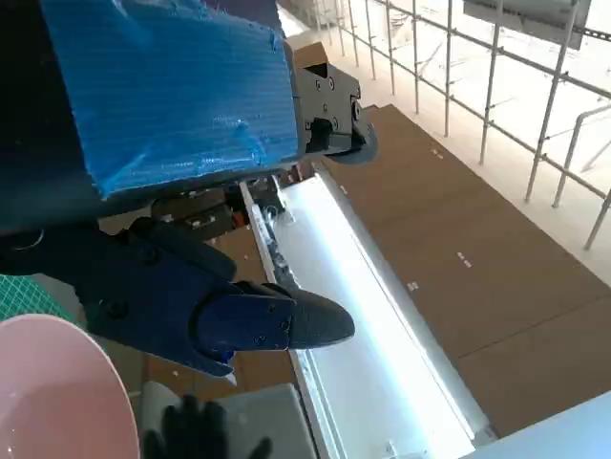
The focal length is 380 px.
1. As seen in the photo, which lies farther from the camera: the spot at pixel x=315, y=15 or the spot at pixel x=391, y=132?
The spot at pixel x=315, y=15
2. what is distance of the spot at pixel x=568, y=264 to the camera
I need it in m.
1.89 meters
3. Report the point-to-point distance between the spot at pixel x=315, y=15 and the spot at pixel x=479, y=421. I need it in m.
4.68 meters
4. From the camera's viewpoint, is the spot at pixel x=291, y=409 closer in than the spot at pixel x=421, y=311? Yes or no?
Yes
